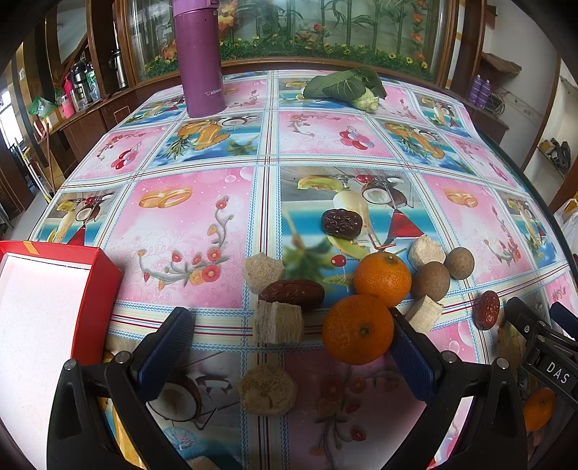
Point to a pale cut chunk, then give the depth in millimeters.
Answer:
(278, 323), 94 millimeters

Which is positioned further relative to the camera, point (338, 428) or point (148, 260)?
point (148, 260)

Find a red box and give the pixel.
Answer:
(94, 289)

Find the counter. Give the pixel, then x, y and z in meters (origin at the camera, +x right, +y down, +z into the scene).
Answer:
(202, 231), at (-0.059, -0.009, 0.149)

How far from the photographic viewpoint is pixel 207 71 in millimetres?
228

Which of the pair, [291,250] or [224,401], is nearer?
[224,401]

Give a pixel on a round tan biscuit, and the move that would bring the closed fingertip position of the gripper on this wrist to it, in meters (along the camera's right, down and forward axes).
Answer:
(266,389), offset (-0.008, 0.026, -0.052)

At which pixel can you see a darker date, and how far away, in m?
(341, 223), 0.137 m

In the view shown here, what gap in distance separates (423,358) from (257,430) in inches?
3.18

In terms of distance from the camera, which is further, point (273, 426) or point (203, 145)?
point (203, 145)

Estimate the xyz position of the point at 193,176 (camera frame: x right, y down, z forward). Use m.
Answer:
(-0.086, -0.062, 0.185)

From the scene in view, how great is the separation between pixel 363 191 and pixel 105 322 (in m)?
0.214

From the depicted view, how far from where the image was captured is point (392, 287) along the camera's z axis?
0.326 feet

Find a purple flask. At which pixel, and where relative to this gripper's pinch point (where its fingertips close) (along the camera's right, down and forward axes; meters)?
(201,62), offset (-0.118, -0.286, 0.082)

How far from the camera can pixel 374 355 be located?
8.0 centimetres

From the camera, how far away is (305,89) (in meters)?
0.300

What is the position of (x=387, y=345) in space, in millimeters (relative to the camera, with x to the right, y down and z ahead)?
(43, 43, 82)

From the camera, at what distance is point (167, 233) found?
14.8 centimetres

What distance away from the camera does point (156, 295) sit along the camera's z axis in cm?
11.9

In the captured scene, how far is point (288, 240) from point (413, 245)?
0.084 meters

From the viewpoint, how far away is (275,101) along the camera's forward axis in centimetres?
31.3

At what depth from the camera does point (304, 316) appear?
11.5 cm

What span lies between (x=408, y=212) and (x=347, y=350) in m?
0.130
